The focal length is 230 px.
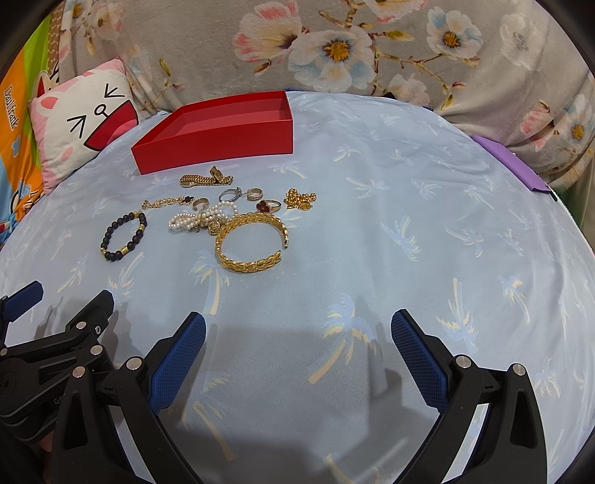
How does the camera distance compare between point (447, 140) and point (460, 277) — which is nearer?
point (460, 277)

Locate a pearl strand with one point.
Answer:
(201, 220)

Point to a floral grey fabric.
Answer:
(372, 56)

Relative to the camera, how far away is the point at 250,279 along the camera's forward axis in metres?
0.158

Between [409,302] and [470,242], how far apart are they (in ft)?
0.362

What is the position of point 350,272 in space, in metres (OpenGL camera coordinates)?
(0.037, -0.015, -0.162)

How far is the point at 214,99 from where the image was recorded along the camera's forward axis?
404mm

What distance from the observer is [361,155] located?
294 mm

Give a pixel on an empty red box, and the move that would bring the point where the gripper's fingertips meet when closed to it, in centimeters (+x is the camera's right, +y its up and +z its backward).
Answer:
(219,136), offset (-10.4, 18.5, -13.3)

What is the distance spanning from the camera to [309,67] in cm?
46.0

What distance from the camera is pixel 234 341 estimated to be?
127 mm

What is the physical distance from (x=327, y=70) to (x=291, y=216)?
514 millimetres

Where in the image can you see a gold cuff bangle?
[253,246]

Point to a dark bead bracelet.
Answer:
(125,236)

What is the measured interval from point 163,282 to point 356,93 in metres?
0.635

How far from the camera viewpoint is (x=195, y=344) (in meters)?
0.098

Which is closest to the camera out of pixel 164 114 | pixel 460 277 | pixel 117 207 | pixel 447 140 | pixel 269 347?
pixel 269 347

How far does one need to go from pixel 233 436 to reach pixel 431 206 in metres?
0.267

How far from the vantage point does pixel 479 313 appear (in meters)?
0.131

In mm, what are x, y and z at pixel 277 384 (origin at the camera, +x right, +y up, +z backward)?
(-11, -73, -110)

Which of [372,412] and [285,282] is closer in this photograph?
[372,412]

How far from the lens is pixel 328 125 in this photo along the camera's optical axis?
0.367m
